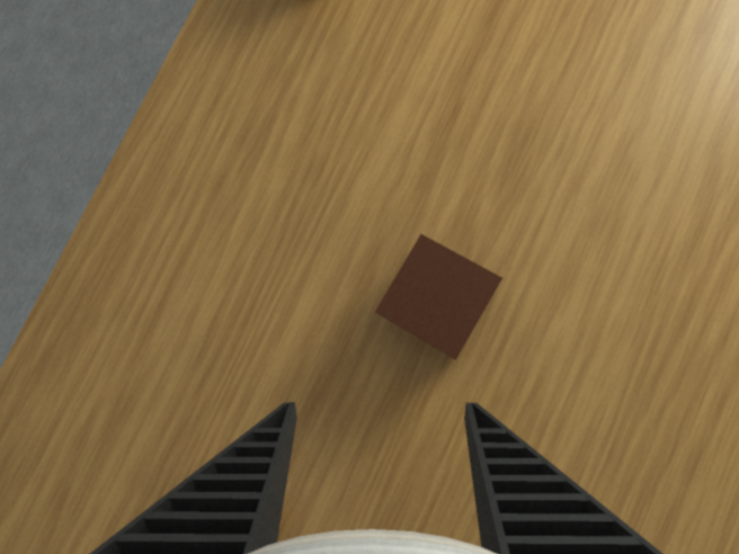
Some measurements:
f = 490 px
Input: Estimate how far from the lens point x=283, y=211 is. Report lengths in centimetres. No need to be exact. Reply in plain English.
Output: The estimated depth of point x=283, y=211 from the camera is 25 cm.
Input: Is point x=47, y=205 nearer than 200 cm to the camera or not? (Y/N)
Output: Y
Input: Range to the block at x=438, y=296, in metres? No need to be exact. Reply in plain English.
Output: The block at x=438, y=296 appears at a camera distance of 0.19 m.
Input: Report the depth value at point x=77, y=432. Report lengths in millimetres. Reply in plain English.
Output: The distance between the lens and point x=77, y=432 is 251 mm.
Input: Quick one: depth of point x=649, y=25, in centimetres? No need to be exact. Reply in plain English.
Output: The camera sees point x=649, y=25 at a depth of 23 cm.
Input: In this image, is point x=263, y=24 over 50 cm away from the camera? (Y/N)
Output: N
